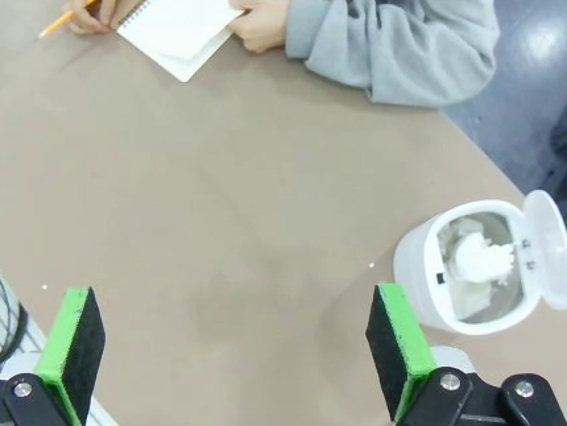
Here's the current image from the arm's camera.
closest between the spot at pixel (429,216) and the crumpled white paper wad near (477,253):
The crumpled white paper wad near (477,253)
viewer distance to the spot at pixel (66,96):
624 mm
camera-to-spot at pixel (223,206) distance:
601 mm
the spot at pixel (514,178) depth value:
1549 mm
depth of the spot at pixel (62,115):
619 mm
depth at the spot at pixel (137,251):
591 mm
